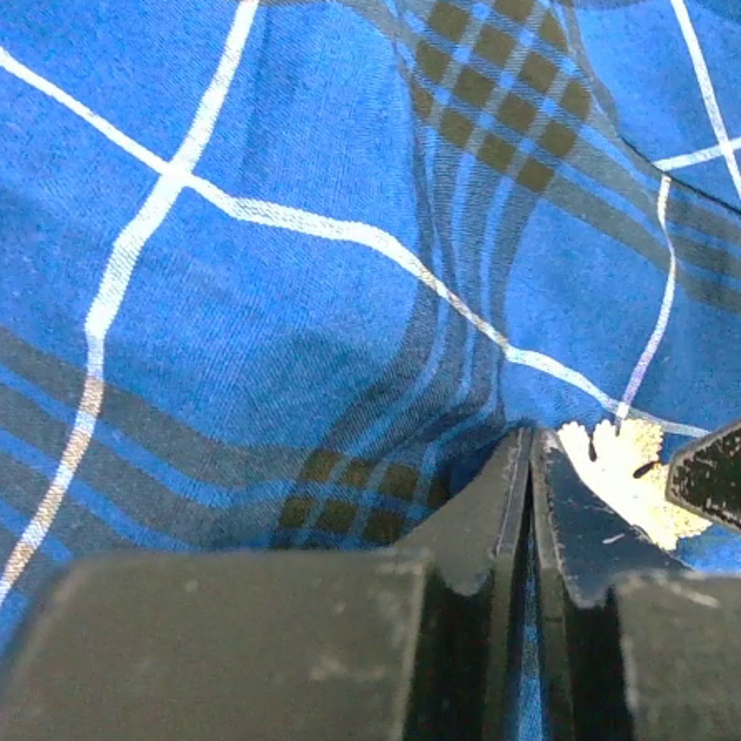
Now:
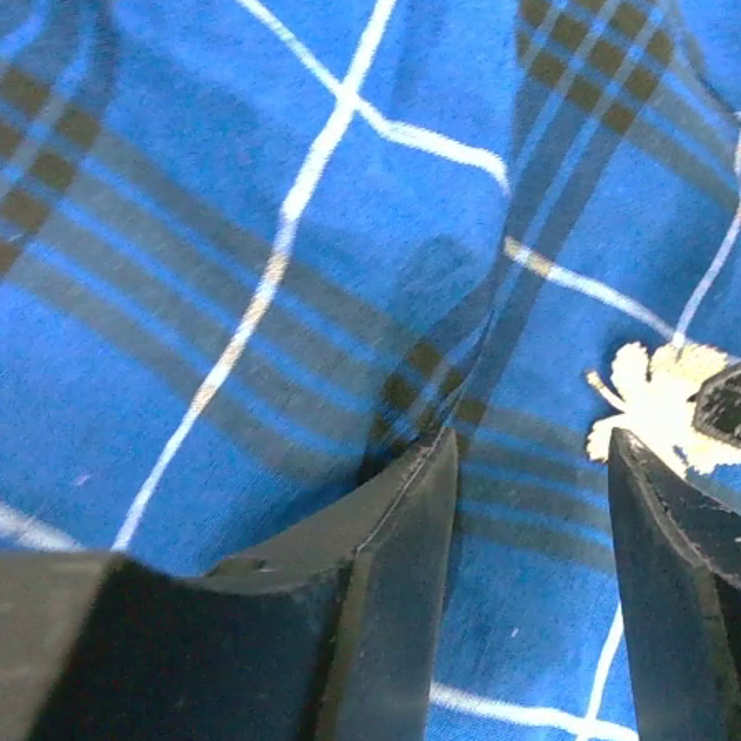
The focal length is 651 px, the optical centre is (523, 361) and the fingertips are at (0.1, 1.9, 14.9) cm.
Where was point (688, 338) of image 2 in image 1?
[635, 409]
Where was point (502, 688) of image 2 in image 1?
out of view
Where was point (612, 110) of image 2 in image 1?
[527, 168]
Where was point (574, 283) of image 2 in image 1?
[521, 357]
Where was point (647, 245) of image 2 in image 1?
[585, 309]
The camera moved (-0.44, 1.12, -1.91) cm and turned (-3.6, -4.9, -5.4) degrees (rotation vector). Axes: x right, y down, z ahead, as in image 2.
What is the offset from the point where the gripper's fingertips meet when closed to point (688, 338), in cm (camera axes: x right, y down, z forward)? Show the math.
Match in image 1: (635, 409)
Lens distortion: small
With the camera's turn undone = (635, 409) rotated by (3.6, 4.9, 5.4) degrees = (690, 382)
Disparity in y = 382 − 338 = 44 px
Pixels from centre = 382 − 361 = 21 px
Depth = (focal length × move down − pixels from centre × move ahead) ÷ disparity = (651 × 1.12 − 21 × (-1.91)) ÷ 44 = (729.12 − (-40.11)) ÷ 44 = 769.23 ÷ 44 = 17.5 cm
Right of the camera = (x − centre x) × depth ÷ focal length = (688 − 523) × 17.5 ÷ 651 = 4.4 cm
Down from the camera = (y − centre y) × depth ÷ focal length = (338 − 361) × 17.5 ÷ 651 = -0.6 cm
Offset = (right, down, depth) − fingertips = (4.4, -0.6, 17.5) − (0.1, 1.9, 14.9) = (4.3, -2.5, 2.6) cm
Between the fingers? no
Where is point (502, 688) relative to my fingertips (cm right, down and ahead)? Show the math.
Match in image 1: out of view, so can't triangulate
Depth by eye ≈ 14.7 cm
Right of the camera = (x − centre x) × depth ÷ focal length = (502 − 523) × 14.7 ÷ 651 = -0.5 cm
Down from the camera = (y − centre y) × depth ÷ focal length = (688 − 361) × 14.7 ÷ 651 = 7.4 cm
Offset = (right, down, depth) − fingertips = (-0.5, 7.4, 14.7) − (0.1, 1.9, 14.9) = (-0.6, 5.5, -0.2) cm
Between the fingers? no
